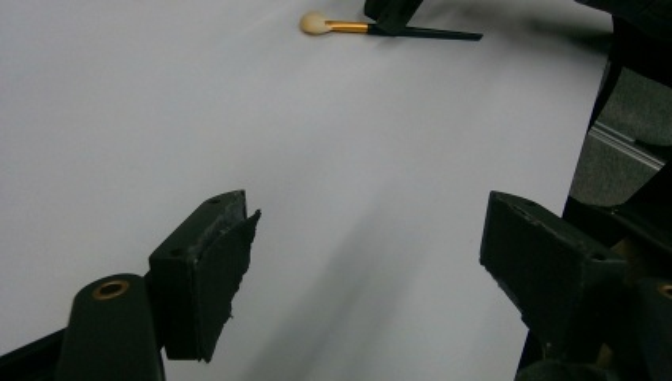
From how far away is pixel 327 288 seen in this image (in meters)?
0.178

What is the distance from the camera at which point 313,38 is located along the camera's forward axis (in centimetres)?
27.8

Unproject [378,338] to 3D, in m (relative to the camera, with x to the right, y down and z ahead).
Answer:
(0.021, 0.073, 0.169)

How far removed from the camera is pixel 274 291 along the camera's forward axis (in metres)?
0.174

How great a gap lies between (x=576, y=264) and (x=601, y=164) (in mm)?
1459

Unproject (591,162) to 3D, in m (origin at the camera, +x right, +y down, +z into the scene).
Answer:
(0.908, -0.100, 1.211)

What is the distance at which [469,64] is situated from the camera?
0.946 feet

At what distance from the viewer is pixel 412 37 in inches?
11.67

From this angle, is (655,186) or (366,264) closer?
(366,264)

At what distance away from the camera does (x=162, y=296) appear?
6.8 cm

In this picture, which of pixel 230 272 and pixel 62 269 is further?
pixel 62 269

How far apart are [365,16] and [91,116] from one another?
22.7cm

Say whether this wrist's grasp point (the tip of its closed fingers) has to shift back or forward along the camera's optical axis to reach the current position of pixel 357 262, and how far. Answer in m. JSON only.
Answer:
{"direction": "forward", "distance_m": 0.074}

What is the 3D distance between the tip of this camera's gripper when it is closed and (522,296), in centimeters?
5.0

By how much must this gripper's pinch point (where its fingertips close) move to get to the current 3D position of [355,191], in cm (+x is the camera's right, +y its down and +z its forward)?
(0.2, -0.7, 9.7)

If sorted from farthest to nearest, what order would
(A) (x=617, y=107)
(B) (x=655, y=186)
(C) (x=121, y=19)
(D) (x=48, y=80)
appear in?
(A) (x=617, y=107) > (B) (x=655, y=186) > (C) (x=121, y=19) > (D) (x=48, y=80)

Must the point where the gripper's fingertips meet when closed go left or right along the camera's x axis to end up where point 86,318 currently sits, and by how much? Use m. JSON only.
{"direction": "left", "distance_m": 0.052}

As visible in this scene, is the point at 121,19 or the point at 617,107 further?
the point at 617,107

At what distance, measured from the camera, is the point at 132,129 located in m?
0.212

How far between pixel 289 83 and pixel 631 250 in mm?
342

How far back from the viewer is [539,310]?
0.078 m

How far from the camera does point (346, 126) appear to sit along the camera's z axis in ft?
0.773

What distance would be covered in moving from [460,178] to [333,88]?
11.1cm

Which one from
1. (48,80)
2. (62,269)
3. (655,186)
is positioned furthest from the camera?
(655,186)

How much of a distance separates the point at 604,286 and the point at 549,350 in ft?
0.061

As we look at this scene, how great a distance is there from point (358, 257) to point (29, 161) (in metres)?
0.193

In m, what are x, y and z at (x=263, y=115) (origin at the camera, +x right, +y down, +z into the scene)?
(-0.049, -0.051, 0.231)
